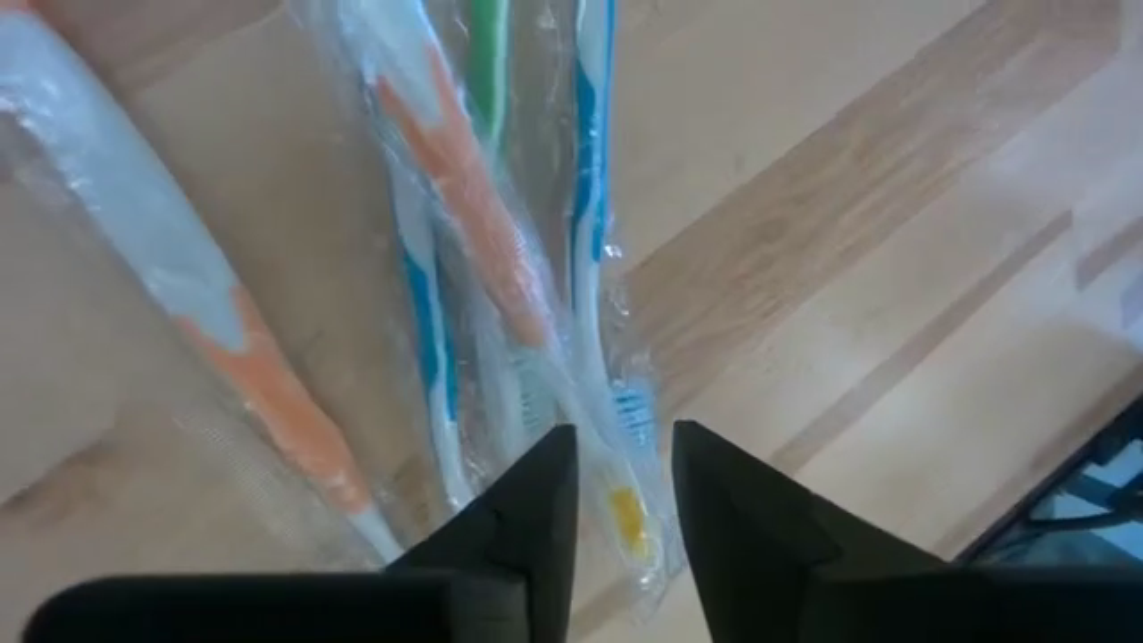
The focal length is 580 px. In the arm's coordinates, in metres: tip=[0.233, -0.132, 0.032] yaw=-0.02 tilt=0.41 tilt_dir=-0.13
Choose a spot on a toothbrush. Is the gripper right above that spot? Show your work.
Toothbrush: pixel (120, 181)
Spot straight below the gripper: (562, 357)
Offset right in the image ≈ -0.079 m
Offset up in the image ≈ 0.045 m
Image right, in the arm's axes = (cos(yaw), sin(yaw)) = (cos(-0.02), sin(-0.02)) = (1.000, -0.020)
Image up, in the arm's axes = (-sin(yaw), cos(yaw)) = (0.020, 1.000)
Move = offset right × image right + offset up × image up = -0.079 × (1.000, -0.020) + 0.045 × (0.020, 1.000) = (-0.078, 0.047) m
Target = tip + move = (0.233, -0.132) + (-0.078, 0.047) = (0.155, -0.085) m
Distance to move = √((-0.078)² + 0.047²) = 0.091 m
Lined up (within 0.02 m)? 0.091 ≥ 0.02, so no
